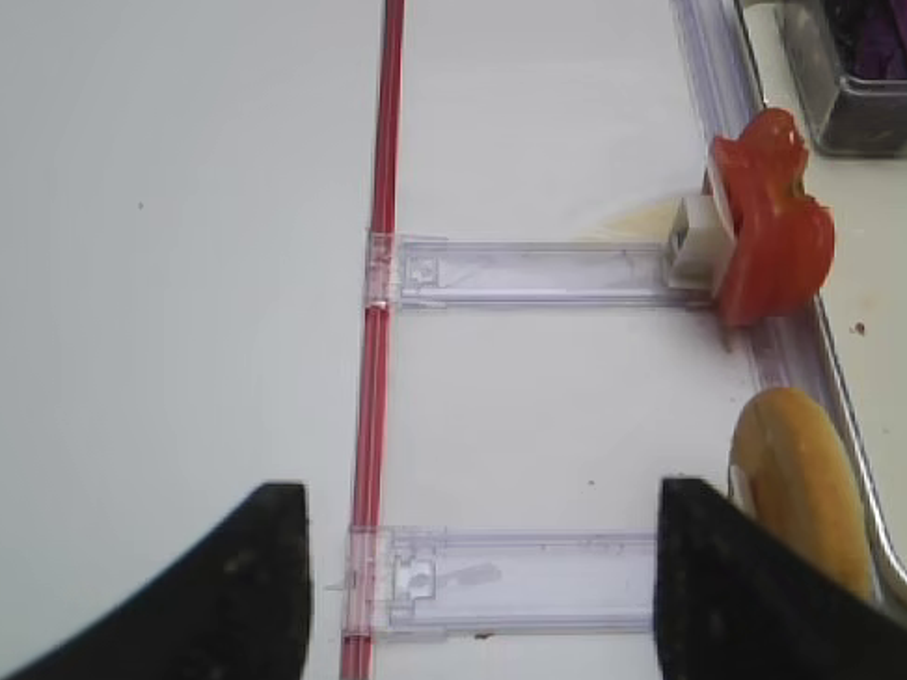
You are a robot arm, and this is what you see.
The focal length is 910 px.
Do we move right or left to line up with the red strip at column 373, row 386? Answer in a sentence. Compared with the jaws, the red strip at column 373, row 386 is off to the left.
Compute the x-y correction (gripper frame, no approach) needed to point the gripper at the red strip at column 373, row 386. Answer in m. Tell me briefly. The gripper should go 0.042 m left and 0.088 m down.
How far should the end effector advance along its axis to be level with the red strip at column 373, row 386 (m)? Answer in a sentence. Along where the gripper points, the separation between its tips and the red strip at column 373, row 386 is 0.240 m.
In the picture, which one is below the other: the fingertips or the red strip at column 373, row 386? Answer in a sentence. The fingertips appear below the red strip at column 373, row 386 in the picture.
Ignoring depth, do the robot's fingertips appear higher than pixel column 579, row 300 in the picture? No.
